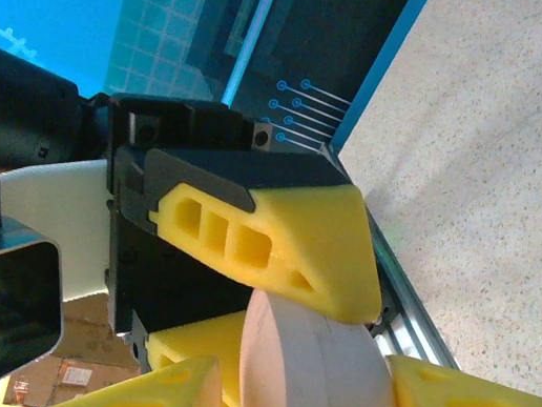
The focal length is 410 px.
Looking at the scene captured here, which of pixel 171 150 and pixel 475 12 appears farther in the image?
pixel 475 12

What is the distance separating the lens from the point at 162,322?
5.63 inches

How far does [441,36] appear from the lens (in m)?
0.557

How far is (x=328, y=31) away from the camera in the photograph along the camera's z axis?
0.699 meters

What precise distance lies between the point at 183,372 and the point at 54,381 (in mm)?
2081

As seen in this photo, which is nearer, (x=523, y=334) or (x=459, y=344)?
(x=523, y=334)

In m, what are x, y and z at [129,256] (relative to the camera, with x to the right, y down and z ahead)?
(-0.049, 0.018, 0.145)

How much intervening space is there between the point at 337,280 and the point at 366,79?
0.711 m

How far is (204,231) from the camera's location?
110 millimetres

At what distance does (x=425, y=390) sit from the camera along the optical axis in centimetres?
6.8

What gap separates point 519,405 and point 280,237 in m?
0.056

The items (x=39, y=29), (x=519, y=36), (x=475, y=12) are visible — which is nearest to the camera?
(x=519, y=36)

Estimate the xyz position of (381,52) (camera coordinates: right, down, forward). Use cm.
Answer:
(19.3, -26.2, 71.3)

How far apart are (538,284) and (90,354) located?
73.73 inches

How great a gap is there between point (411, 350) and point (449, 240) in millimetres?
131

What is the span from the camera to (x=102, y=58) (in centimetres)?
67.7

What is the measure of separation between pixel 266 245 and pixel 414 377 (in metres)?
0.046

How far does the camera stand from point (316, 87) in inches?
29.58

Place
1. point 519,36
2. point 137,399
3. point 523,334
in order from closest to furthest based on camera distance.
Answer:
point 137,399
point 523,334
point 519,36

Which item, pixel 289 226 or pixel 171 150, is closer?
pixel 289 226

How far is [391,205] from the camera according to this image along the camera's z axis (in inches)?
21.88

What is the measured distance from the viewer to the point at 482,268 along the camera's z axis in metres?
0.390

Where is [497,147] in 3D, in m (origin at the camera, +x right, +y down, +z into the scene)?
(0.236, -0.058, 0.416)
